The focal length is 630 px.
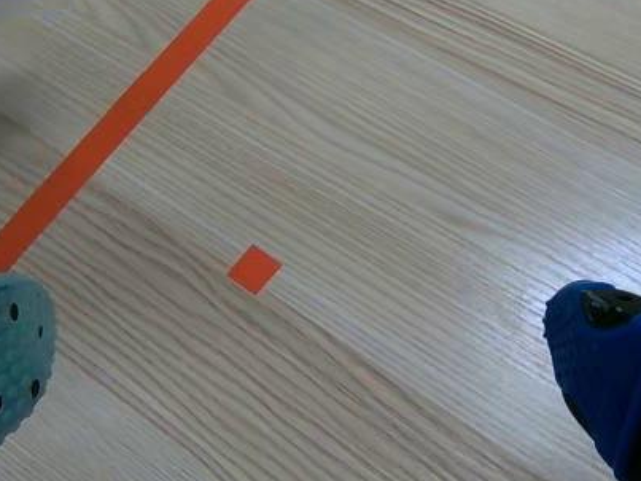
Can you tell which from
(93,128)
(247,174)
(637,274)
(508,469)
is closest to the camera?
(508,469)

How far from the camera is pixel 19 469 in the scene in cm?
28.3

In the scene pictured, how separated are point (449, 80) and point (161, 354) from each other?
203mm

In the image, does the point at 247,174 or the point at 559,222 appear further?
the point at 247,174

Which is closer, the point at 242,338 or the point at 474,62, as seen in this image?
the point at 242,338

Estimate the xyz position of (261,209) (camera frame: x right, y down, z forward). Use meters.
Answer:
(-0.029, -0.015, 0.318)

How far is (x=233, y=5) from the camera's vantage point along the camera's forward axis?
371 mm

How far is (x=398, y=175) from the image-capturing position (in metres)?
0.316

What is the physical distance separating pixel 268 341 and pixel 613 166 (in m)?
0.190

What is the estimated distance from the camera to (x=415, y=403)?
0.892 ft

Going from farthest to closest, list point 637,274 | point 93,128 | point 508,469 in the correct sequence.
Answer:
point 93,128 > point 637,274 > point 508,469

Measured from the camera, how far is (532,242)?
29.4cm

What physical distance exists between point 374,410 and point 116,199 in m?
0.171

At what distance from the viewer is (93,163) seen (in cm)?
34.1

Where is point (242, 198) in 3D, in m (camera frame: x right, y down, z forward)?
(-0.039, -0.021, 0.322)

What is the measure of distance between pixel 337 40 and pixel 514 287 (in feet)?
0.552

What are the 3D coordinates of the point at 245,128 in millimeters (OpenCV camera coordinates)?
(-39, -59, 338)

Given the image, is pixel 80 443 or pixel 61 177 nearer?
pixel 80 443

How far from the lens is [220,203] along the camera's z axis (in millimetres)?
322

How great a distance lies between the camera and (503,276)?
289 millimetres

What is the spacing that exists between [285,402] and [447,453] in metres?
0.076

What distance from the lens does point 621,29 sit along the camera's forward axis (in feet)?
1.091

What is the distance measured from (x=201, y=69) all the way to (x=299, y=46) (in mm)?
56
